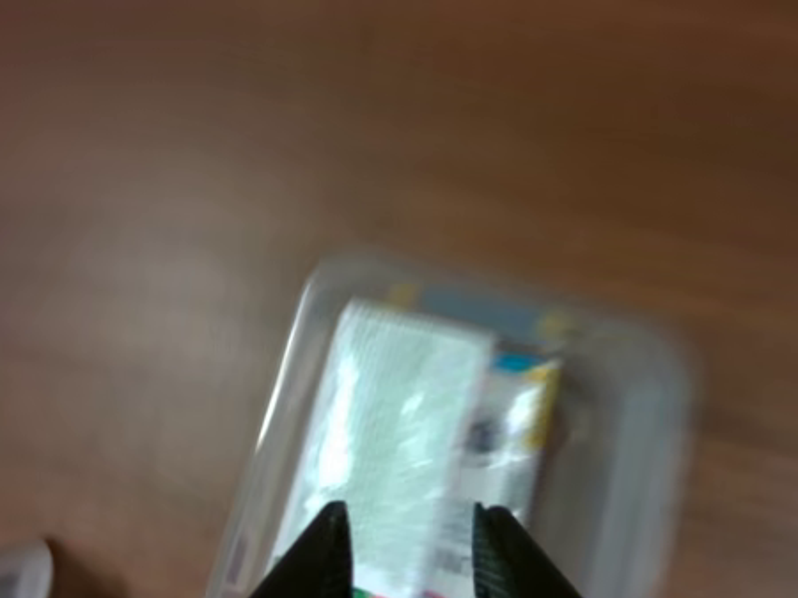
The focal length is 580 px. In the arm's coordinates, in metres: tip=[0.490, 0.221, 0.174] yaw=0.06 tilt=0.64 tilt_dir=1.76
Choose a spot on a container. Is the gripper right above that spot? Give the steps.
Container: pixel (616, 451)
Where the gripper would land: (454, 485)
Offset right in the picture: about 0.072 m
Offset up in the picture: about 0.008 m
Picture right, in the arm's axes = (cos(yaw), sin(yaw)) = (cos(0.06), sin(0.06)) = (0.998, 0.060)
Picture up, in the arm's axes = (-sin(yaw), cos(yaw)) = (-0.060, 0.998)
Move = offset right * picture right + offset up * picture up = 0.072 * (0.998, 0.060) + 0.008 * (-0.060, 0.998) = (0.071, 0.012) m
Goal = tip + move = (0.490, 0.221) + (0.071, 0.012) = (0.561, 0.233) m
Distance to move = sqrt(0.071^2 + 0.012^2) = 0.072 m
Lined up (within 0.02 m)? 0.072 >= 0.02, so no
